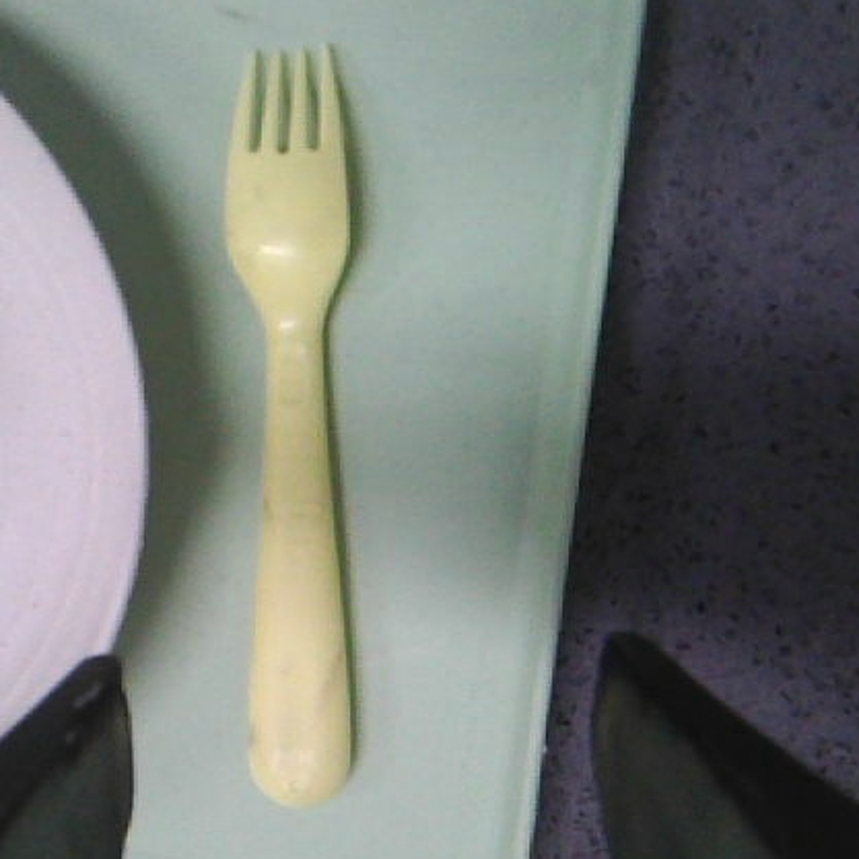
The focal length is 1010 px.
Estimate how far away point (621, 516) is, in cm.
20.8
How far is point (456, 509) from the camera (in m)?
0.21
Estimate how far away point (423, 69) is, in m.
0.21
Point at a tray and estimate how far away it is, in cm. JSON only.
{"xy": [489, 87], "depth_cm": 20.7}
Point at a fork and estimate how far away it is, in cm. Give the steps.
Pixel: (287, 192)
Endpoints: (279, 54), (313, 801)
Span in pixels = √((313 − 279)² + (801 − 54)²) = 748 px
Actual span ≈ 15.5 cm
Distance from the camera = focal length × actual span / span in pixels = 1010 × 15.5 / 748 = 20.9 cm
